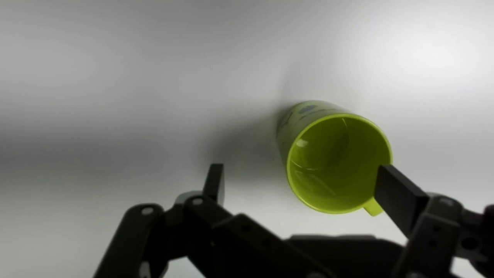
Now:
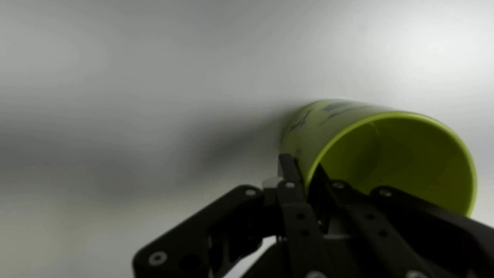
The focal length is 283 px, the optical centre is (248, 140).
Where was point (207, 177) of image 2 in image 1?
[219, 162]
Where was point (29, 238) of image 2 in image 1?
[92, 203]
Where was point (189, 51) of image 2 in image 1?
[209, 73]
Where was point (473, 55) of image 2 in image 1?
[411, 78]
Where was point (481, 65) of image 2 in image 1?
[417, 86]
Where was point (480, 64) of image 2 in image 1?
[416, 85]
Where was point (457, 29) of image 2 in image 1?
[399, 60]
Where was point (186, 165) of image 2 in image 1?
[205, 153]
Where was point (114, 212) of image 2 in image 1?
[153, 186]
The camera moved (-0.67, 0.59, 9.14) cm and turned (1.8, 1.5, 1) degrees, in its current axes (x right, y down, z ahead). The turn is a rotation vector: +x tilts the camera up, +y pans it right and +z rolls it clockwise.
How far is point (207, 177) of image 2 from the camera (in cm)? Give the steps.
In image 1: (219, 162)
Lens distortion: small
Corrected for the turn = (219, 162) rotated by (-1.8, -1.5, -1) degrees = (212, 172)
Shift in x = 212 - 207 = 5 px, too small to triangulate
Depth ≈ 23.7 cm
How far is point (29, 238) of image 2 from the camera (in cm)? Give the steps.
In image 1: (92, 203)
Lens distortion: small
Corrected for the turn = (92, 203) rotated by (-1.8, -1.5, -1) degrees = (82, 216)
Shift in x = 82 - 29 = 53 px
Pixels from centre = 82 - 248 = -166 px
Depth = (focal length * move right - pixels from centre * move ahead) / shift = (283 * (-0.67) - (-166) * 9.14) / 53 = (-189.61 - (-1517.24)) / 53 = 1327.63 / 53 = 25.0 cm
